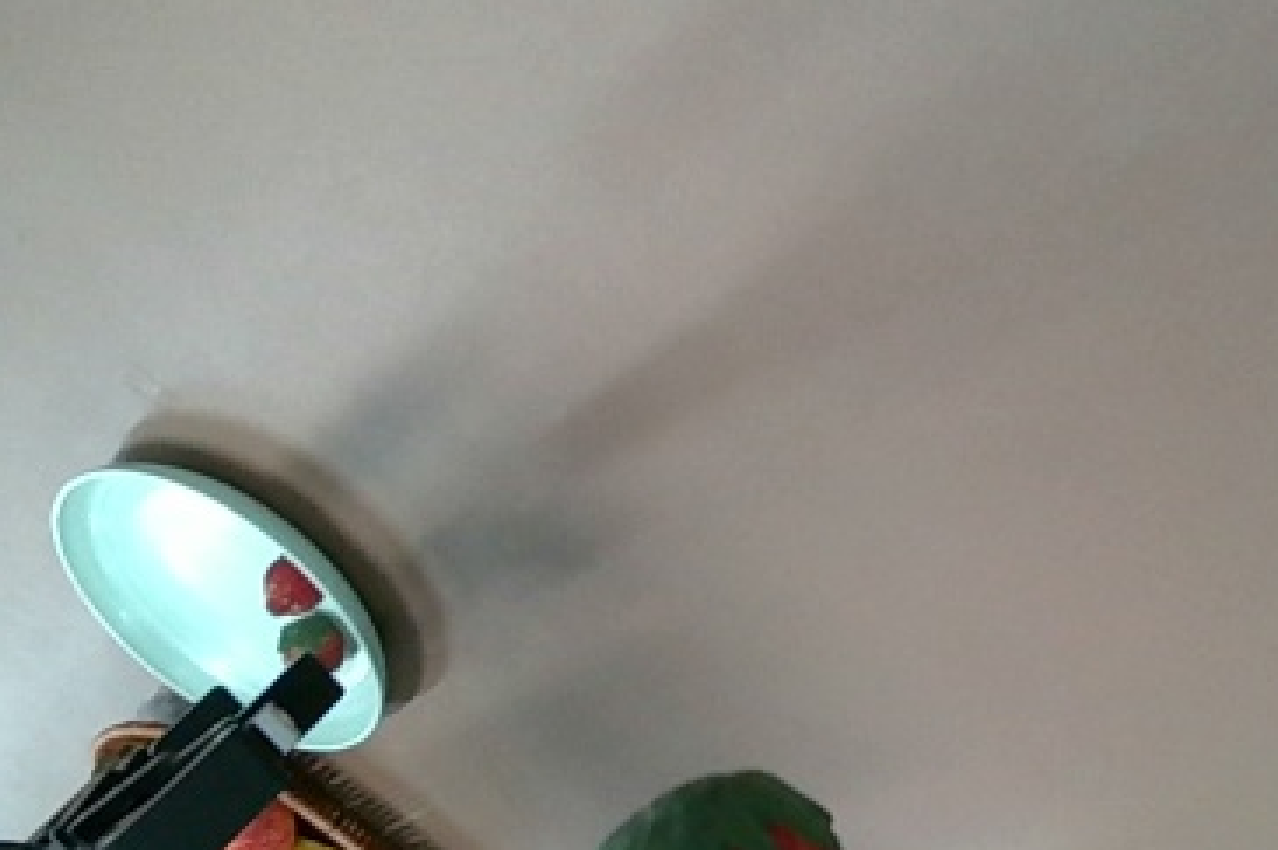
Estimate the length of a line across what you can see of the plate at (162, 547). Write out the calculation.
Physical span ≈ 18.9 cm
Edges: (60, 492), (380, 706)
Span in pixels = √((380 - 60)² + (706 - 492)²) = 385 px
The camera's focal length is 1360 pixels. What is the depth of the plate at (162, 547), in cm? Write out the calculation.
Depth = focal length × physical span / span in pixels = 1360 × 18.9 / 385 = 66.8 cm
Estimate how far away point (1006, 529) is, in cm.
50.2
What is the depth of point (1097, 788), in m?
0.580
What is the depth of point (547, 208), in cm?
47.9
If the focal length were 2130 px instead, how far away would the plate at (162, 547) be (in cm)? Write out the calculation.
Depth = focal length × physical span / span in pixels = 2130 × 18.9 / 385 = 104.6 cm
